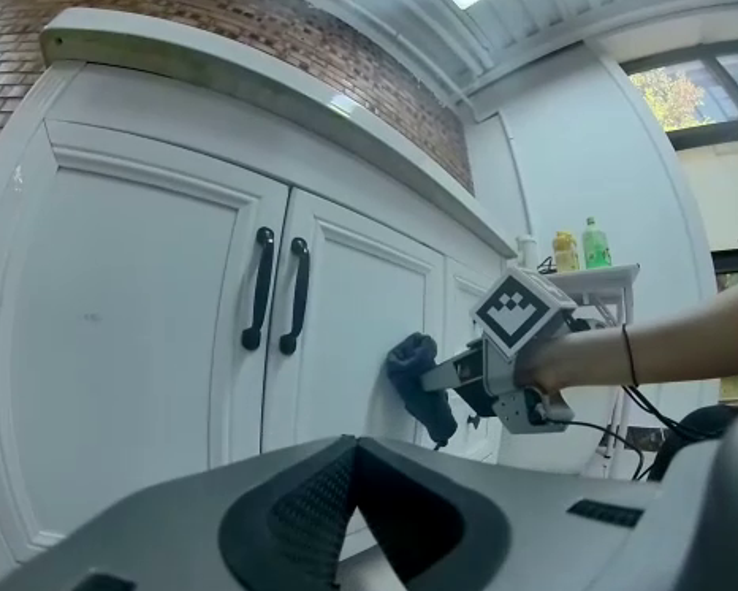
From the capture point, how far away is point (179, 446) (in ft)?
0.514

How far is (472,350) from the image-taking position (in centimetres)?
23.4

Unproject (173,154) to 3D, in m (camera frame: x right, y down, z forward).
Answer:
(-0.194, -0.149, 0.181)

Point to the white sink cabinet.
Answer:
(119, 360)

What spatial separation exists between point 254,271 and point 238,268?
0.64 inches

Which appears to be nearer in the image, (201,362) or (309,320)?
(201,362)

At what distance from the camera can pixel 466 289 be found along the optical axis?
497 mm

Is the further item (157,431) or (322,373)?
(322,373)

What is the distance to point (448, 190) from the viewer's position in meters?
0.432

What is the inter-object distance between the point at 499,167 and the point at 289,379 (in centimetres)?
217.9

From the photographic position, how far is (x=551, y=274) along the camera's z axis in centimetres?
78.5

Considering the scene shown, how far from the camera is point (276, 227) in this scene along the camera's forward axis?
251mm

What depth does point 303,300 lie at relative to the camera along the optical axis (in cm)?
23.5

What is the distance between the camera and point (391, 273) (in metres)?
0.360

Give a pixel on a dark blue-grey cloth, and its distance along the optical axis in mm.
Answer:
(414,369), 290 mm

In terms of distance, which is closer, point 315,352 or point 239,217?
point 239,217

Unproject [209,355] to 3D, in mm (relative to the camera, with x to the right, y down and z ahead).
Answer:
(-149, 55, 192)

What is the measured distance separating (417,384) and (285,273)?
21.0cm

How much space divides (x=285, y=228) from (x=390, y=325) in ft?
0.633
